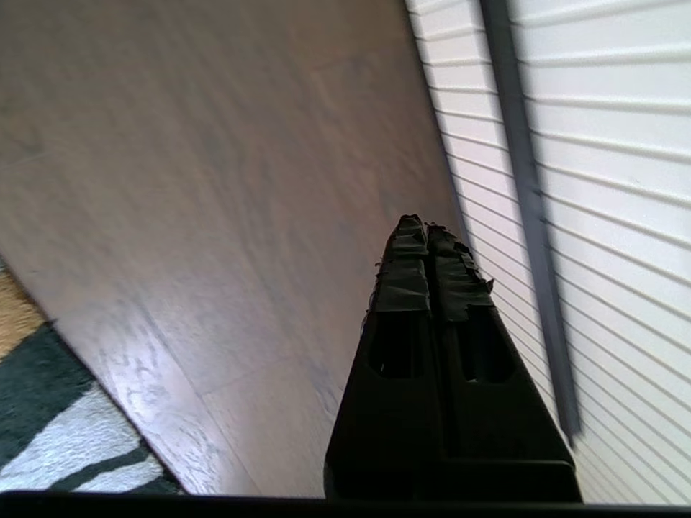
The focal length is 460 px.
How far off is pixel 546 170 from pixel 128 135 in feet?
1.315

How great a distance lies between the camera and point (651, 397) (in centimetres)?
26.9

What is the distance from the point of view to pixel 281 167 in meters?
0.522

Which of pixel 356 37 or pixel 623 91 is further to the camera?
pixel 356 37

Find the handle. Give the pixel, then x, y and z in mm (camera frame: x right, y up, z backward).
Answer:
(530, 216), at (127, 29, -308)

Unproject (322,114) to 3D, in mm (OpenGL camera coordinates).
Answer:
(-25, 160, -512)

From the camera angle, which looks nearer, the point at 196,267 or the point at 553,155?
the point at 553,155

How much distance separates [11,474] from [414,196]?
570mm

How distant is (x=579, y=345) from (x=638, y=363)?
58mm

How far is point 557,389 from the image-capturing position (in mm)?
369

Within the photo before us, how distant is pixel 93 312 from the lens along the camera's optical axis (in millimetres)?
526

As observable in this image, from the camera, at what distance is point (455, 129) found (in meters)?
0.396

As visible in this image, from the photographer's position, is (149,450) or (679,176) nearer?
(679,176)

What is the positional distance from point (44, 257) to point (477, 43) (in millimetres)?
465

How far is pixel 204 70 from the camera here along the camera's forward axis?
472mm

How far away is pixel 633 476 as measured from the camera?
0.332m

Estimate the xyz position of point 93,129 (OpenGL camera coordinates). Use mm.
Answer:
(-245, 127, -467)

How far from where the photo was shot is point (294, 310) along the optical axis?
1.921ft
